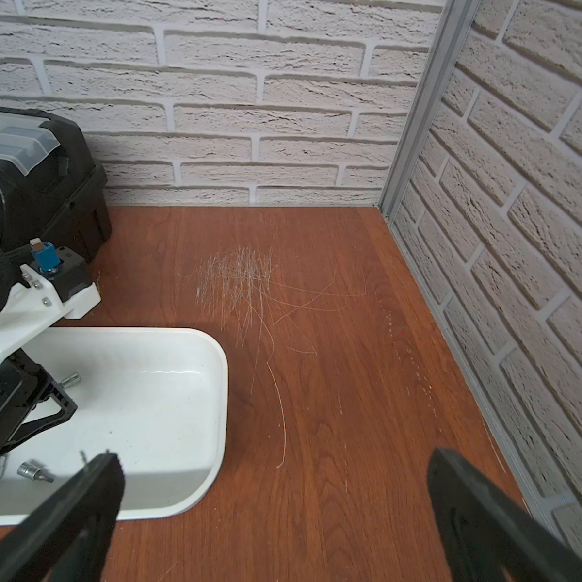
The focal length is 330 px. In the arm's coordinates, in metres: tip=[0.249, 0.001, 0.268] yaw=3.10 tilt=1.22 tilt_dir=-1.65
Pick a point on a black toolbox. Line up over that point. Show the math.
Black toolbox: pixel (29, 146)
Going straight down, the gripper lands at: (252, 569)
Offset right in the image ≈ -0.271 m
Offset up in the image ≈ 0.324 m
Image right, in the arm's axes = (cos(yaw), sin(yaw)) = (cos(3.10), sin(3.10)) = (-0.999, 0.042)
Image up, in the arm's axes = (-sin(yaw), cos(yaw)) = (-0.042, -0.999)
Move = offset right * image right + offset up * image up = -0.271 * (-0.999, 0.042) + 0.324 * (-0.042, -0.999) = (0.257, -0.335) m
New position = tip + move = (0.249, 0.001) + (0.257, -0.335) = (0.506, -0.334) m
Length of the move = sqrt(0.257^2 + (-0.335)^2) = 0.422 m
Already lined up (within 0.02 m)? 0.422 >= 0.02, so no
